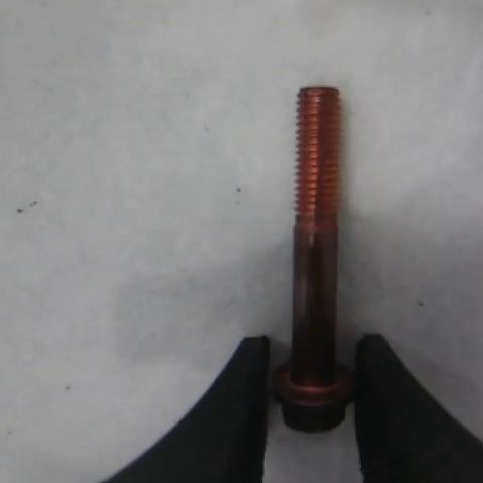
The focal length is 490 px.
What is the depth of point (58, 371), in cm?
12.2
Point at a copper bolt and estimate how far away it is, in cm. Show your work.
Location: (317, 231)
Edges: (311, 432), (332, 87)
Span in pixels = √((332 − 311)² + (432 − 87)²) = 346 px
True span ≈ 7.1 cm
Distance = focal length × true span ÷ span in pixels = 490 × 7.1 ÷ 346 = 10.1 cm
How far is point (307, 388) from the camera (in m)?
0.105
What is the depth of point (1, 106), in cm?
10.6
